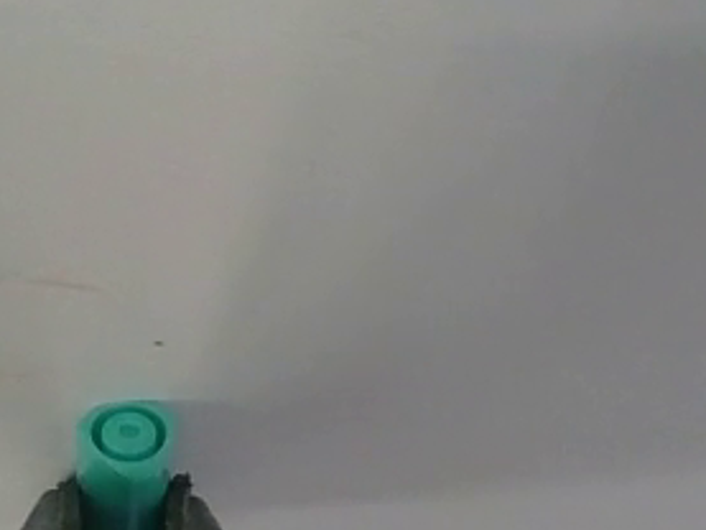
Given the point at x=495, y=370 and the point at x=477, y=136, the farther one from the lens is the point at x=495, y=370.
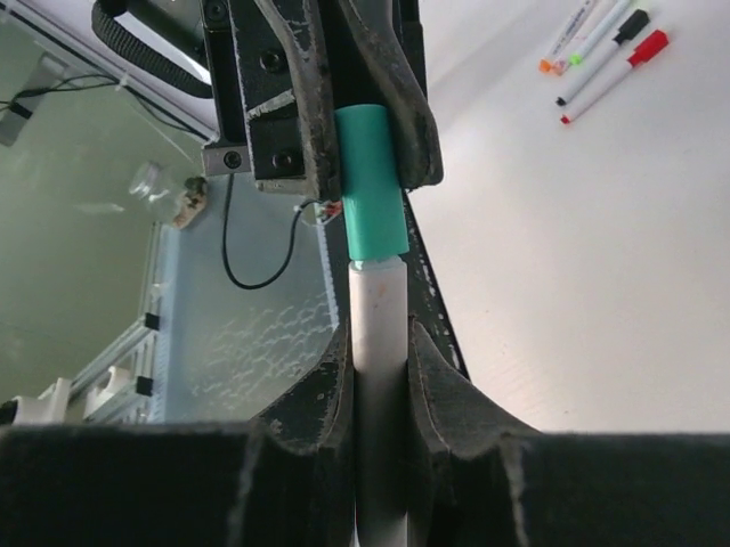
Given the point at x=17, y=276 and the point at x=706, y=375, the farther one from the lens is the point at x=17, y=276.
